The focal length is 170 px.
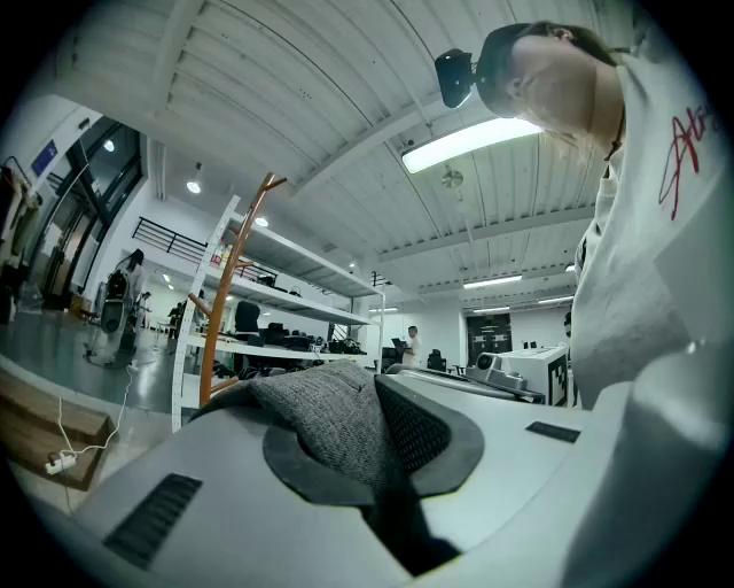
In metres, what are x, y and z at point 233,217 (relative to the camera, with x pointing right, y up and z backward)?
(-0.912, 0.521, -0.957)

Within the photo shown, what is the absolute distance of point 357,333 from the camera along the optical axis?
251.4cm

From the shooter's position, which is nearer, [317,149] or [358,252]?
[317,149]

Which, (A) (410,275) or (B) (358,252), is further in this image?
(A) (410,275)

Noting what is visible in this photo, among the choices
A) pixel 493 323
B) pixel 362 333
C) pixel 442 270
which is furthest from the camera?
pixel 493 323

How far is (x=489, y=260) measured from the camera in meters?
3.12

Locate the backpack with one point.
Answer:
[327,420]

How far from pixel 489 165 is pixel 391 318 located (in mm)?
4934

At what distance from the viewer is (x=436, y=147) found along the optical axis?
1069 millimetres

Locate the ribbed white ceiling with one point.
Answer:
(286,105)

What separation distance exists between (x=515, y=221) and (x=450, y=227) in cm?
101.9

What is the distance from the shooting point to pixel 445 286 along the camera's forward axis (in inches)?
173.15

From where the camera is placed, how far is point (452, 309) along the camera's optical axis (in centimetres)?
494.6

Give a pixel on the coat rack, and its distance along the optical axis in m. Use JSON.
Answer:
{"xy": [218, 308], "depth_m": 0.412}

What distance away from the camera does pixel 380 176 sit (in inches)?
68.83

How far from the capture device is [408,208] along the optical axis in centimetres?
219.1

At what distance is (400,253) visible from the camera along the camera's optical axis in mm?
3106

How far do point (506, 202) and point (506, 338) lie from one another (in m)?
4.92

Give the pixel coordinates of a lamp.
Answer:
(470, 144)

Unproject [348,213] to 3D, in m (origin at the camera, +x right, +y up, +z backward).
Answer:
(-0.271, 1.167, -2.362)

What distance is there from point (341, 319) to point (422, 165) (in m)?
1.78
